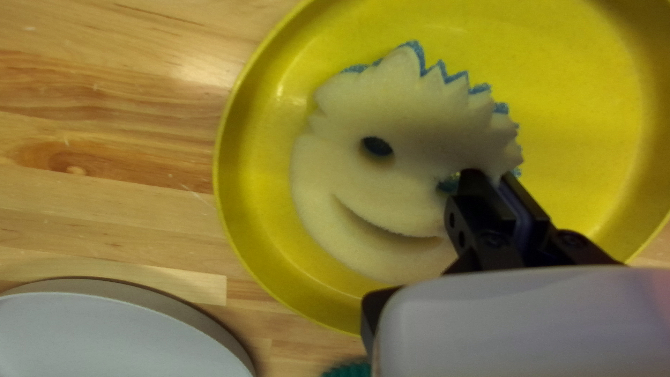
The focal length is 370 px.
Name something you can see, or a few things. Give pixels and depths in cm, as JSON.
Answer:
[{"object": "glossy yellow plate", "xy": [260, 209], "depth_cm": 23.0}]

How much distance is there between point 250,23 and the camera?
17.5cm

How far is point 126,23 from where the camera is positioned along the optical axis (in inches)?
6.92

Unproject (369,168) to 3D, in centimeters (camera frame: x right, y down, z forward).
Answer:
(1.5, -1.1, 15.9)

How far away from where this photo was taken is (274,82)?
0.18 meters

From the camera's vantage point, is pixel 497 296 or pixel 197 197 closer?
pixel 497 296

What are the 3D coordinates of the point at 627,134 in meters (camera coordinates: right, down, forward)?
(0.159, -0.032, 0.201)

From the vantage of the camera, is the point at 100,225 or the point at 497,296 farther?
the point at 100,225

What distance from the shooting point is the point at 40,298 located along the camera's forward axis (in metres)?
0.28

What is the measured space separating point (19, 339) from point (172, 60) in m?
0.29

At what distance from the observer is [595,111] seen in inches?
7.62

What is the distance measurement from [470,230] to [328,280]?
158 mm

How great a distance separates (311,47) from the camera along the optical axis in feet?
0.58

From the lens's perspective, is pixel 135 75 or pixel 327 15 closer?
pixel 327 15

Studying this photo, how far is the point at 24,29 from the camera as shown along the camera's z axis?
0.584 feet

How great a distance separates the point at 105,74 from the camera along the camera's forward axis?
0.19 metres

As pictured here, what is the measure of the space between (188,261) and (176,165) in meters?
0.08

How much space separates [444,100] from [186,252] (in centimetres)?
20.3
